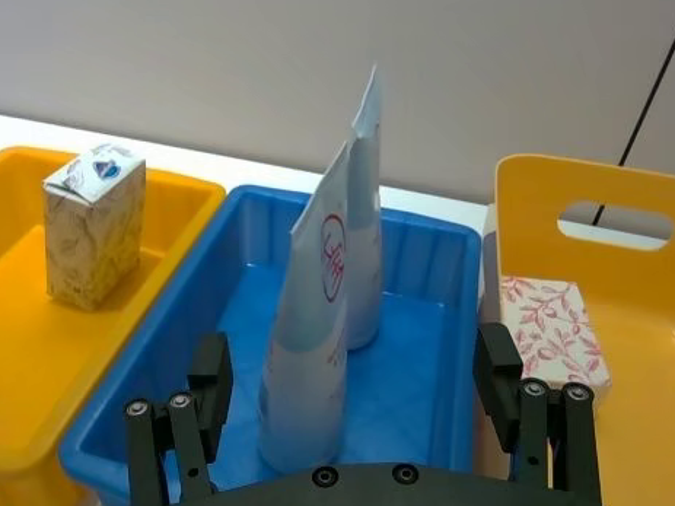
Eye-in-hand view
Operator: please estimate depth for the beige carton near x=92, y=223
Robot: 34.3 centimeters.
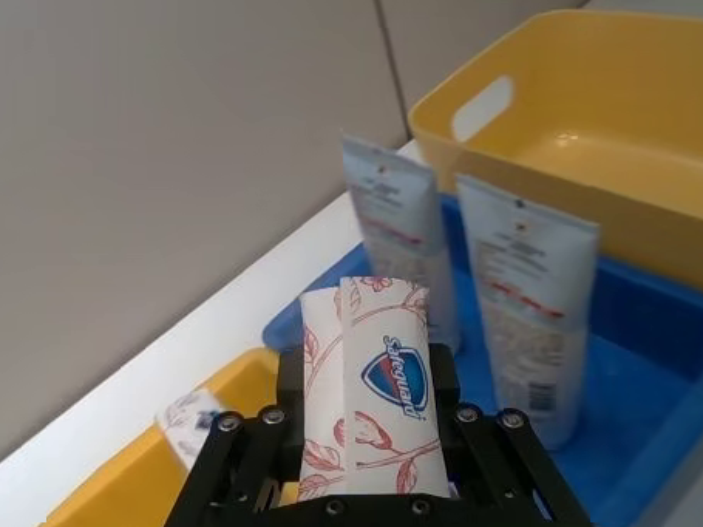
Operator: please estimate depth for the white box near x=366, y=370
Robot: 15.3 centimeters.
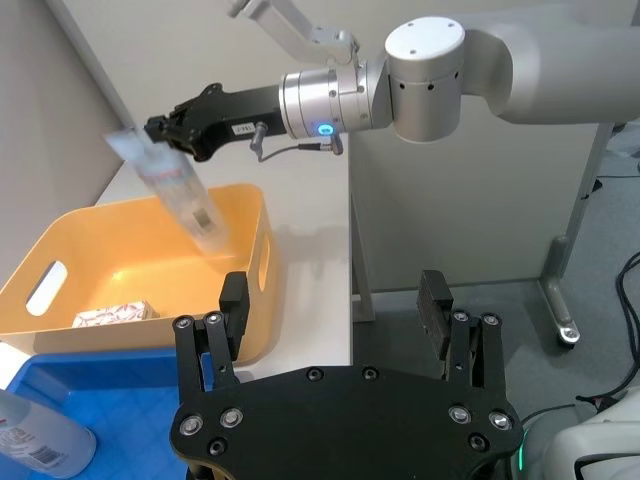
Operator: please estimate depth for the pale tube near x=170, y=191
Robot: 40.3 centimeters.
